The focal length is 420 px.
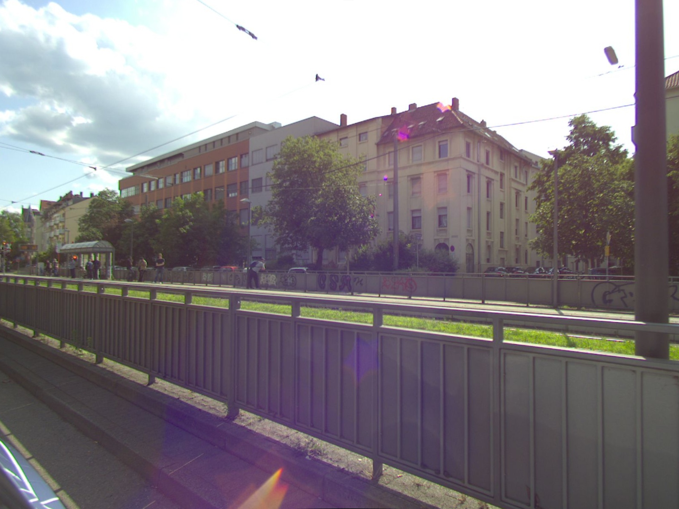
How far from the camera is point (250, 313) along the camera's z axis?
42.9 feet

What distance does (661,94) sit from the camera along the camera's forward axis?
162cm

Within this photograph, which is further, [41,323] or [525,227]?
[525,227]

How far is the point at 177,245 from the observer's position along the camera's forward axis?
162 feet

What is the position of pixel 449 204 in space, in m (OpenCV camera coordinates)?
(11.11, -4.92, 42.51)

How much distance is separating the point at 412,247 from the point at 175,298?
17243 mm

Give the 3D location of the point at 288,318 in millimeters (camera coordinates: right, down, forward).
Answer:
(-1408, 1728, 11777)

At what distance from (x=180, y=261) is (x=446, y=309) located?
146 feet

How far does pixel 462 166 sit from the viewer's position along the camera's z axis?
42345 mm

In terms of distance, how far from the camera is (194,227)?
49.6m

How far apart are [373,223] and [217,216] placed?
28.1m

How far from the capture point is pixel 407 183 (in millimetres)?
46131

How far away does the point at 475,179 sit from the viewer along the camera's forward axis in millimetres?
44509

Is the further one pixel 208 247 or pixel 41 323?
pixel 208 247

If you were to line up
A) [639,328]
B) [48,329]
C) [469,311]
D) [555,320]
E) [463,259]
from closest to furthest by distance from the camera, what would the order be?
[48,329] → [639,328] → [555,320] → [469,311] → [463,259]

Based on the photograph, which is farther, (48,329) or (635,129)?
(48,329)

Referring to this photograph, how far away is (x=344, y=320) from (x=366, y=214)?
18.1 metres

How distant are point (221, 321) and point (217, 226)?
45.3 metres

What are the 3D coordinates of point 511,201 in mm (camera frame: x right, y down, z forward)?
(21198, -6375, 51567)

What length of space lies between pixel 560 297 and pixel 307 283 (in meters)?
10.7

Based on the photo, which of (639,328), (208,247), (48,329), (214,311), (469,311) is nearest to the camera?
(48,329)

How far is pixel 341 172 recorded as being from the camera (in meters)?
35.5

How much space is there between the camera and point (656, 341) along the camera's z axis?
8382 millimetres
